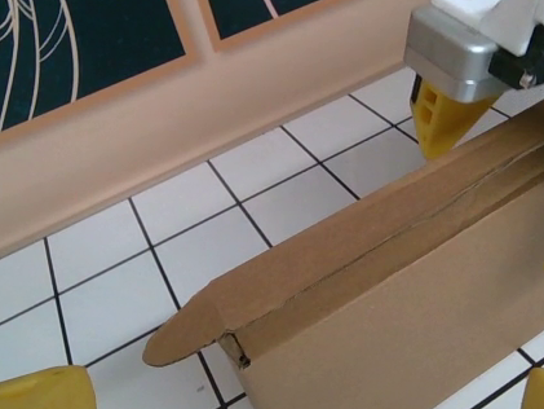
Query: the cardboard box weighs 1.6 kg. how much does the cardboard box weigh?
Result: 1.6 kg
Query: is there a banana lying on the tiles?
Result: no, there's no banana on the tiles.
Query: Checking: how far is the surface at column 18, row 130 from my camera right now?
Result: 54.7 cm from the camera.
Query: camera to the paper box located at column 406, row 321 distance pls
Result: 25.7 cm.
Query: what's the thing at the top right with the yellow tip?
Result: it looks like part of a robot gripper, with a silver metal body and a yellow finger.
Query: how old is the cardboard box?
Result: can't tell from the photo
